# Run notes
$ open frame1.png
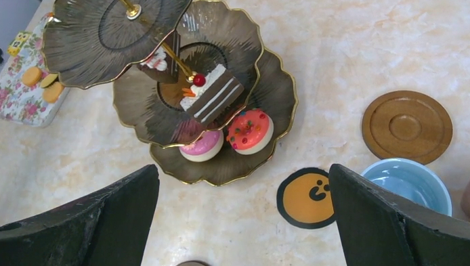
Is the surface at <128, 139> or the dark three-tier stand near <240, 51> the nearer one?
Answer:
The dark three-tier stand near <240, 51> is nearer the lens.
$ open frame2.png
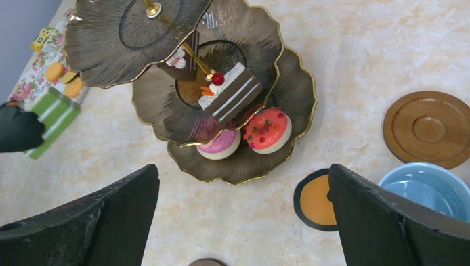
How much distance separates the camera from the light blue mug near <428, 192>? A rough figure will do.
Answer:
It's about 0.33 m away.
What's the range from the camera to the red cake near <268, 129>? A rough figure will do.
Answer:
It's about 0.40 m away.
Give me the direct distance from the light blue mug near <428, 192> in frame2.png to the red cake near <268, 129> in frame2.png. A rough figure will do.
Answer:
Estimated: 0.21 m.
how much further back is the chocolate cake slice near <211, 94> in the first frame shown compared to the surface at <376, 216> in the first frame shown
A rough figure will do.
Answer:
Roughly 0.22 m.
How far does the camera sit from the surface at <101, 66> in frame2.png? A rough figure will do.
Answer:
Roughly 0.27 m from the viewpoint.
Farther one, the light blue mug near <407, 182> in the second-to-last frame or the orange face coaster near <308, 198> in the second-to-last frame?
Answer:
That's the orange face coaster.
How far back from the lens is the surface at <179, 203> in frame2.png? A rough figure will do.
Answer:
Approximately 0.46 m.
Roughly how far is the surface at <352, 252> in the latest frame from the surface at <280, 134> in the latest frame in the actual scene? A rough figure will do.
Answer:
Around 0.28 m.
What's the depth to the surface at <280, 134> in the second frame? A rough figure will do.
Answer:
The depth is 0.39 m.
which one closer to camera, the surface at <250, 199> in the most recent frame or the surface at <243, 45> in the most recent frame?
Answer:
The surface at <243, 45> in the most recent frame is closest.
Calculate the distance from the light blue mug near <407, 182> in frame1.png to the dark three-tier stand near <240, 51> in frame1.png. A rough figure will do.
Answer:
I'd say 0.25 m.
